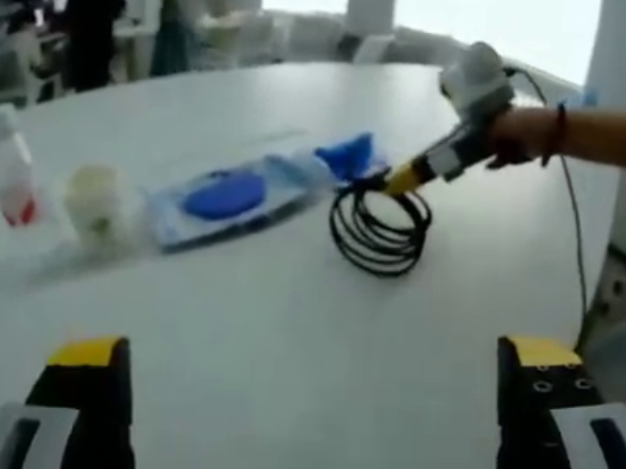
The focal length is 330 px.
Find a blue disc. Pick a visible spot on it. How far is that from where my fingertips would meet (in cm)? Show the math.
Where the fingertips would meet: at (305, 328), depth: about 12.4 cm
Blue disc: at (229, 193), depth: about 40.5 cm
Forward = object depth - fingertip depth = 40.5 - 12.4 = 28.1 cm
Right of the fingertips: about -9.9 cm
Down from the fingertips: about -5.8 cm
Straight-line distance = sqrt(forward^2 + right^2 + down^2) = sqrt(28.1^2 + (-9.9)^2 + (-5.8)^2) = 30.4 cm
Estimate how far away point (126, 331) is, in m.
0.24
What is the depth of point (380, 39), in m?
1.45
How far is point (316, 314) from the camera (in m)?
0.28
